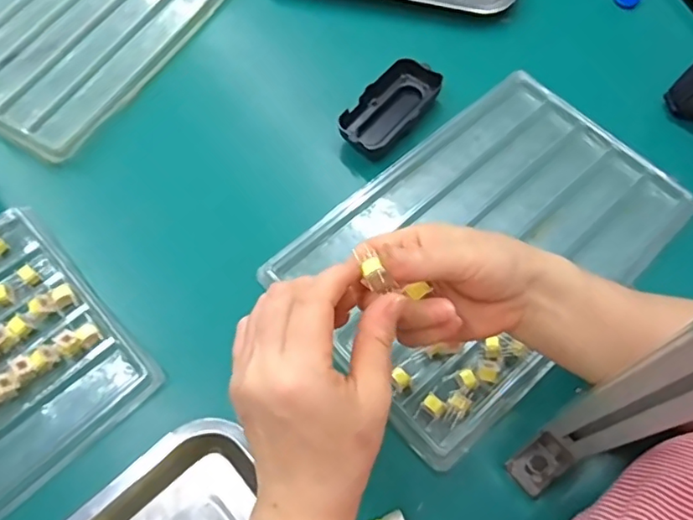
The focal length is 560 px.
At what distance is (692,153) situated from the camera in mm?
519

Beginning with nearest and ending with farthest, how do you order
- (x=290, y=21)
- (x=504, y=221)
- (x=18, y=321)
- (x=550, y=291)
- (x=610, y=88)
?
1. (x=550, y=291)
2. (x=18, y=321)
3. (x=504, y=221)
4. (x=610, y=88)
5. (x=290, y=21)

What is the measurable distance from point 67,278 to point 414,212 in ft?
0.95

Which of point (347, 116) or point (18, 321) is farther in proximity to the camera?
point (347, 116)

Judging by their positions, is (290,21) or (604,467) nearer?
(604,467)

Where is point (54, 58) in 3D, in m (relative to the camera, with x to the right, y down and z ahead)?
(-0.295, -0.204, 0.587)

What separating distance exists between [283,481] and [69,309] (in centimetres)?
28.0

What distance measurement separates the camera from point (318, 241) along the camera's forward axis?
0.48m

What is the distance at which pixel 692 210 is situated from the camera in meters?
0.47

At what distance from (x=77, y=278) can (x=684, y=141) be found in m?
0.55

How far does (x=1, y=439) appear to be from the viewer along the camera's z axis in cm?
39.5

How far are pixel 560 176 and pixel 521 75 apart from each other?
4.42 inches

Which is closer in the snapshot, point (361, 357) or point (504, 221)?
point (361, 357)

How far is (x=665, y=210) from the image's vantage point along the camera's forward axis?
47.9 centimetres

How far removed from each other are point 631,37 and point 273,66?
15.31 inches

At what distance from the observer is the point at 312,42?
2.112 feet

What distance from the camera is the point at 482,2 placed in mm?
590

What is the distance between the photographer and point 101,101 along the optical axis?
56.2 centimetres

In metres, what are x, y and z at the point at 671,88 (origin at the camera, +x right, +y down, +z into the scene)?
(0.313, -0.165, 0.529)

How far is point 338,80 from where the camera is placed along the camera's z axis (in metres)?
0.67

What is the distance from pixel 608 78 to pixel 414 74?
20.2 centimetres

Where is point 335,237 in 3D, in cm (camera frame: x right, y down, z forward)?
(-0.9, -1.9, 48.6)

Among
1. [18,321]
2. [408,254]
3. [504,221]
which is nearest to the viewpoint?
[408,254]
